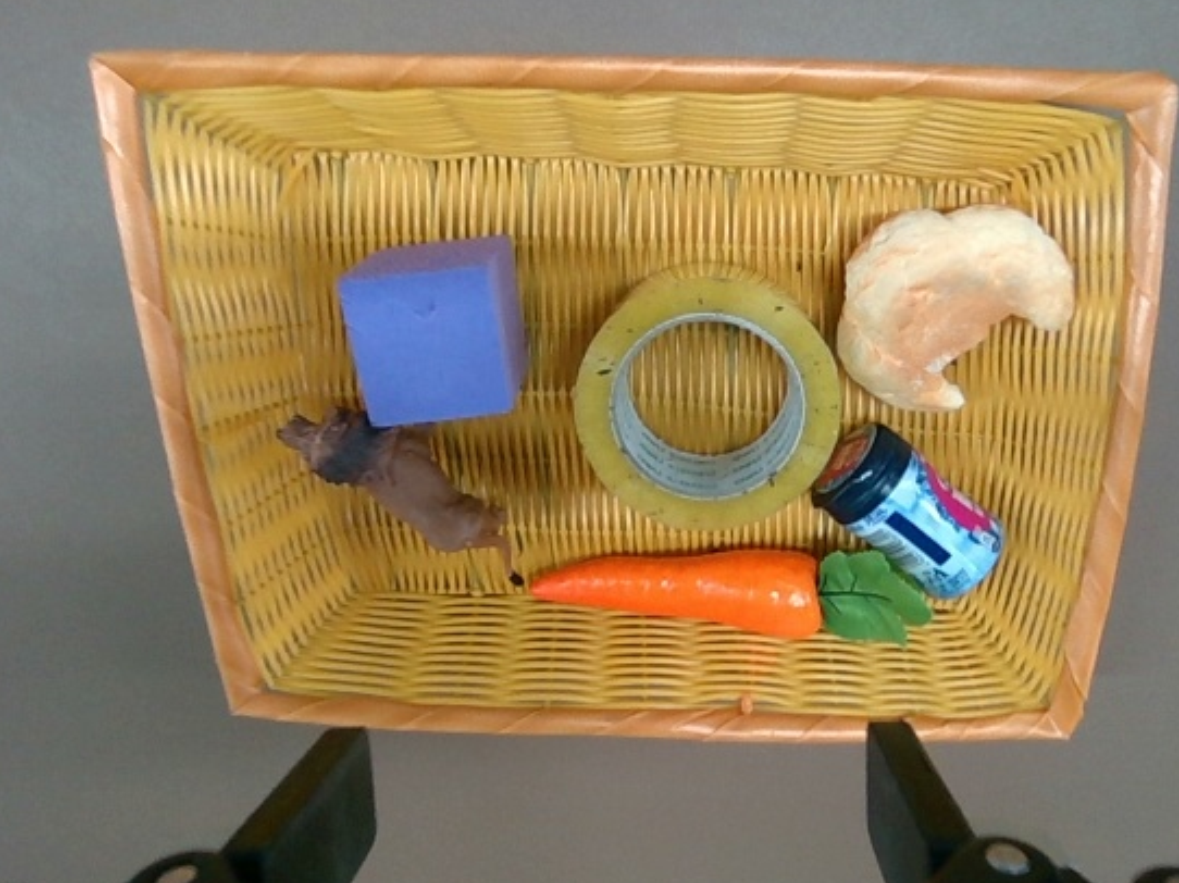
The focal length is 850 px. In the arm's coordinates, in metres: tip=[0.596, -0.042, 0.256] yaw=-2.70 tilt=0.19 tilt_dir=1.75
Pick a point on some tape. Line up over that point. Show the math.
Tape: at (684, 490)
Spot straight below the gripper: (673, 402)
Error right in the image: about 0.005 m
Error up in the image: about -0.029 m
Image right, in the arm's axes = (cos(yaw), sin(yaw)) = (cos(-2.70), sin(-2.70)) = (-0.904, -0.427)
Image up, in the arm's axes = (-sin(yaw), cos(yaw)) = (0.427, -0.904)
Move = error right * image right + error up * image up = 0.005 * (-0.904, -0.427) + (-0.029) * (0.427, -0.904) = (-0.017, 0.024) m
Target = tip + move = (0.596, -0.042) + (-0.017, 0.024) = (0.579, -0.018) m
Length of the move = sqrt((-0.017)^2 + 0.024^2) = 0.029 m
Lined up to begin with (within 0.02 m)? 0.029 >= 0.02, so no
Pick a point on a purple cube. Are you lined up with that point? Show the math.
Purple cube: at (433, 316)
Spot straight below the gripper: (673, 402)
Error right in the image: about -0.090 m
Error up in the image: about 0.053 m
Image right, in the arm's axes = (cos(yaw), sin(yaw)) = (cos(-2.70), sin(-2.70)) = (-0.904, -0.427)
Image up, in the arm's axes = (-sin(yaw), cos(yaw)) = (0.427, -0.904)
Move = error right * image right + error up * image up = -0.090 * (-0.904, -0.427) + 0.053 * (0.427, -0.904) = (0.104, -0.009) m
Target = tip + move = (0.596, -0.042) + (0.104, -0.009) = (0.700, -0.051) m
Length of the move = sqrt(0.104^2 + (-0.009)^2) = 0.104 m
Lined up (within 0.02 m)? 0.104 >= 0.02, so no
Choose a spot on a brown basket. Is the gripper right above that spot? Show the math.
Brown basket: at (264, 170)
Spot straight below the gripper: (673, 402)
Error right in the image: about -0.172 m
Error up in the image: about 0.109 m
Image right, in the arm's axes = (cos(yaw), sin(yaw)) = (cos(-2.70), sin(-2.70)) = (-0.904, -0.427)
Image up, in the arm's axes = (-sin(yaw), cos(yaw)) = (0.427, -0.904)
Move = error right * image right + error up * image up = -0.172 * (-0.904, -0.427) + 0.109 * (0.427, -0.904) = (0.202, -0.025) m
Target = tip + move = (0.596, -0.042) + (0.202, -0.025) = (0.798, -0.067) m
Length of the move = sqrt(0.202^2 + (-0.025)^2) = 0.204 m
Lined up (within 0.02 m)? 0.204 >= 0.02, so no
